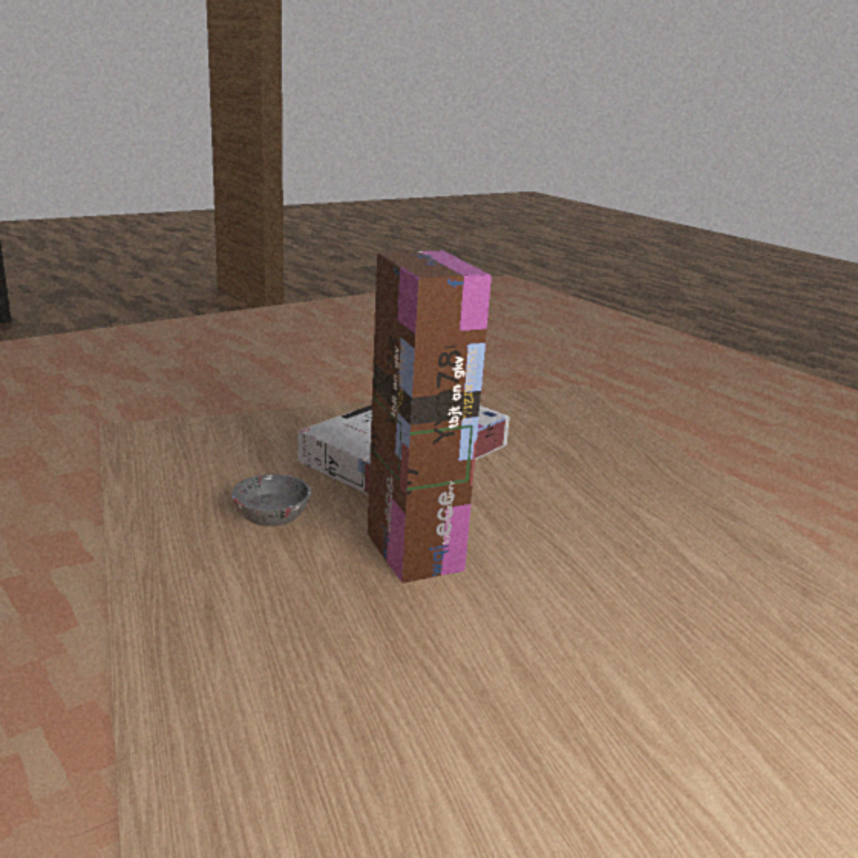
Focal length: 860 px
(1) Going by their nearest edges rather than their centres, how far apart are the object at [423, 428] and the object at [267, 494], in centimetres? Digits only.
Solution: 4.3
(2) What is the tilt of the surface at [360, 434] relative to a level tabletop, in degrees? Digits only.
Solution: 0
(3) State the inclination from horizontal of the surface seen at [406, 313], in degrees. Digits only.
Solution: 90
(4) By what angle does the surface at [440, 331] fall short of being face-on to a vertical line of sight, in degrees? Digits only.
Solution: 90
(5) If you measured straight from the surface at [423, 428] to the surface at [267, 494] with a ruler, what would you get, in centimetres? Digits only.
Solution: 16.6
